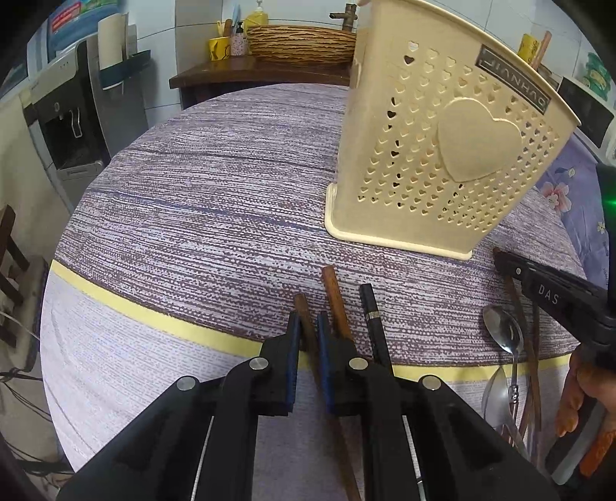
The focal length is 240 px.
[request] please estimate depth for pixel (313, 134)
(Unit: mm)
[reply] 250 mm from the camera.
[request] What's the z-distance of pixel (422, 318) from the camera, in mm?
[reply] Approximately 138 mm.
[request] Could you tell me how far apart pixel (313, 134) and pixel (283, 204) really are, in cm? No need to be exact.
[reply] My estimate is 13 cm.
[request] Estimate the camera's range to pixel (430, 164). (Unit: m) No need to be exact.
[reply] Pixel (430, 164) sits about 0.11 m away.
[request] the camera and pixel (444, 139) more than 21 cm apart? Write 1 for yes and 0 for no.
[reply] 0
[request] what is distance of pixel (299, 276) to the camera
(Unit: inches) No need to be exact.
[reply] Depth: 6 in.
